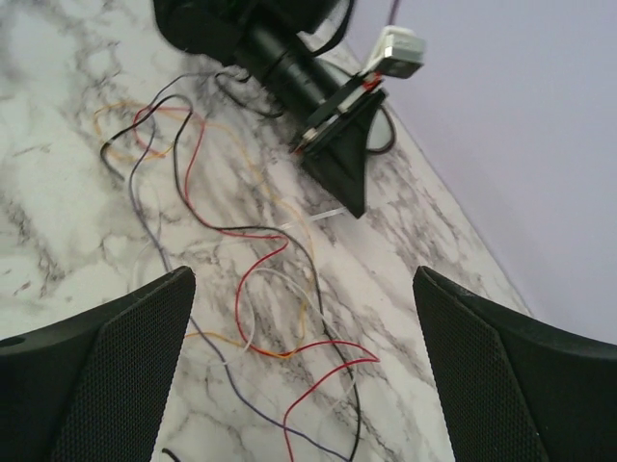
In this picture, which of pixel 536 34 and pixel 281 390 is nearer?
pixel 281 390

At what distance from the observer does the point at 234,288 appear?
32.8 centimetres

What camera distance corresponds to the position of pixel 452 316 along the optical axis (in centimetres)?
11.4

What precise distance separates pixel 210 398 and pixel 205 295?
0.263 feet

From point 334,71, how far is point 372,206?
27.1 centimetres

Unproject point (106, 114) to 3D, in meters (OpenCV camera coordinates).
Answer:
(-0.196, -0.114, 0.360)

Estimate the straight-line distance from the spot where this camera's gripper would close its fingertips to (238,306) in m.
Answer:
0.185

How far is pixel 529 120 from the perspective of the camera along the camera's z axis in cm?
58.7

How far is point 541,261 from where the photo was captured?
23.47 inches

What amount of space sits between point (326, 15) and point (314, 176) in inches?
5.56

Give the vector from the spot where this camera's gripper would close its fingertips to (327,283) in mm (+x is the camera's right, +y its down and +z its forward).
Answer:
(23, 34, 240)

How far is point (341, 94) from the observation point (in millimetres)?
335

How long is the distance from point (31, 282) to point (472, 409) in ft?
0.897

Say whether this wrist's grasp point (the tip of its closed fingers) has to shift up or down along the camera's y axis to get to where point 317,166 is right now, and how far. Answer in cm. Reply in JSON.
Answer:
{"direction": "up", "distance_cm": 7.9}

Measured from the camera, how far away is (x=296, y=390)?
306mm

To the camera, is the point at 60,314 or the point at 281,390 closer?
the point at 60,314

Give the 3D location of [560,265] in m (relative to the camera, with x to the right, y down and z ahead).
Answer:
(0.385, 0.050, 0.577)

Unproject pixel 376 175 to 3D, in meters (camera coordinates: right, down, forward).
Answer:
(0.097, -0.085, 0.560)

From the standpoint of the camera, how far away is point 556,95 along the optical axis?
557mm

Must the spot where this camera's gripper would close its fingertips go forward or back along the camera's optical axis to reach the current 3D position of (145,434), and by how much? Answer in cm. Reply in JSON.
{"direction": "back", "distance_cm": 4.1}

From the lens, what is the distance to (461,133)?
2.197 feet

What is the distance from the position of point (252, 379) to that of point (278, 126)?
326 mm

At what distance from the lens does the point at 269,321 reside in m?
0.328

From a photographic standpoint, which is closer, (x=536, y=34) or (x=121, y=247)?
(x=121, y=247)

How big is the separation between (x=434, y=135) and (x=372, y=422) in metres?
0.546

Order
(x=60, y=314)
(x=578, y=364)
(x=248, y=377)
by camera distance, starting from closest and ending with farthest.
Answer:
(x=578, y=364) < (x=60, y=314) < (x=248, y=377)

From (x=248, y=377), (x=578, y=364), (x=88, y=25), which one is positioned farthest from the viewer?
(x=88, y=25)
